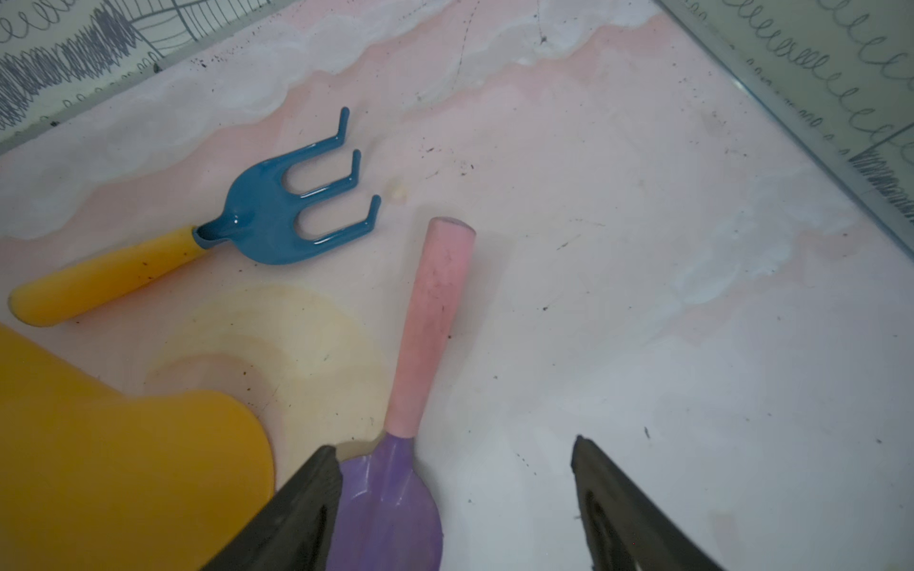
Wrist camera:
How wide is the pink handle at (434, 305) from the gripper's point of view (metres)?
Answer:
0.023 meters
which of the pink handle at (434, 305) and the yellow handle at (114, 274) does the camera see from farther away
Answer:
the yellow handle
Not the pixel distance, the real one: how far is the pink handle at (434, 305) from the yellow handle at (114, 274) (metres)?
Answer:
0.187 meters
